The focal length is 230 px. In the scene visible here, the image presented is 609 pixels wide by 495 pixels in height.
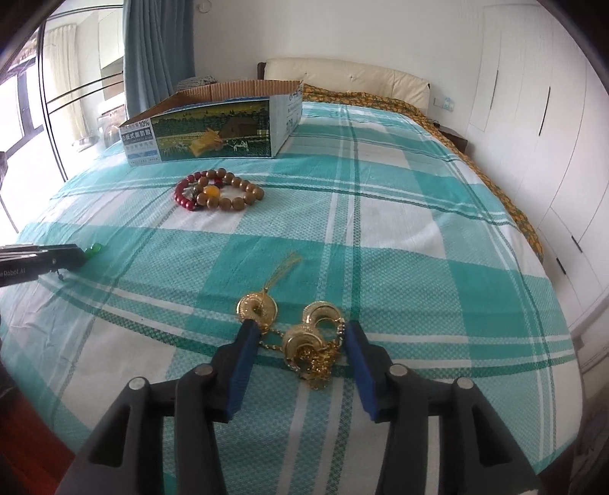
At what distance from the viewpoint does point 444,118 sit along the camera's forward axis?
1.901m

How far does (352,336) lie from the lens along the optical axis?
0.102 metres

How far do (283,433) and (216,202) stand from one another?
185 millimetres

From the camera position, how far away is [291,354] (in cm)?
11.2

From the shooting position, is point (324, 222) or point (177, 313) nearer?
point (177, 313)

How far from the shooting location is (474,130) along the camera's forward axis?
1765 mm

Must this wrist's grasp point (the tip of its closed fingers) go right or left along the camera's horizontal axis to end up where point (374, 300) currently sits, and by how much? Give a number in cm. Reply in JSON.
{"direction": "right", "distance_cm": 4.6}

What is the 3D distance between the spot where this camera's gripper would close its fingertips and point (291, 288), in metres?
0.028

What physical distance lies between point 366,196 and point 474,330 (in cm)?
16.1

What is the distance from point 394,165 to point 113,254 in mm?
349

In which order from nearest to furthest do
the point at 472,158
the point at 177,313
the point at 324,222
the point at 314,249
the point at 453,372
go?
the point at 453,372 → the point at 177,313 → the point at 314,249 → the point at 324,222 → the point at 472,158

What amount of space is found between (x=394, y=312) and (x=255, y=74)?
2.736 meters

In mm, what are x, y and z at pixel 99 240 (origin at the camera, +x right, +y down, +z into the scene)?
(-211, -24, 178)

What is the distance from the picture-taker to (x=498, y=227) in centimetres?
19.9

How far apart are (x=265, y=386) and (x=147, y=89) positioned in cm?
209.0

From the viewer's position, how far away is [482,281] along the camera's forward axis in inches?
5.88

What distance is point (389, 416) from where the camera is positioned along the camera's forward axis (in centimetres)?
6.0

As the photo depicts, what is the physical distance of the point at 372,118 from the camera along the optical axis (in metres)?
0.487

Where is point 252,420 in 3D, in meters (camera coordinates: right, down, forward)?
(-0.023, 0.075, 0.092)

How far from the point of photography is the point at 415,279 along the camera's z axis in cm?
15.1

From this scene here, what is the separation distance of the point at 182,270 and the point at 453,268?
0.208 meters

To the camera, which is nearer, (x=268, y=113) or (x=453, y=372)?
(x=453, y=372)

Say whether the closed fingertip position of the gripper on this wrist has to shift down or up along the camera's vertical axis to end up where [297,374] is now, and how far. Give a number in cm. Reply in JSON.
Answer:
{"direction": "down", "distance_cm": 2.0}

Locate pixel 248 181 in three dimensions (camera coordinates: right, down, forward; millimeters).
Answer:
(-56, -90, 240)

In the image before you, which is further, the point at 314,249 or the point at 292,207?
the point at 292,207

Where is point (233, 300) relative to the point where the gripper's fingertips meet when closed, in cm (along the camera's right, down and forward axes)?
(-4.2, -1.4, 1.0)

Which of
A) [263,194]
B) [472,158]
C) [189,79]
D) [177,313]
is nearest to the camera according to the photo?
[177,313]
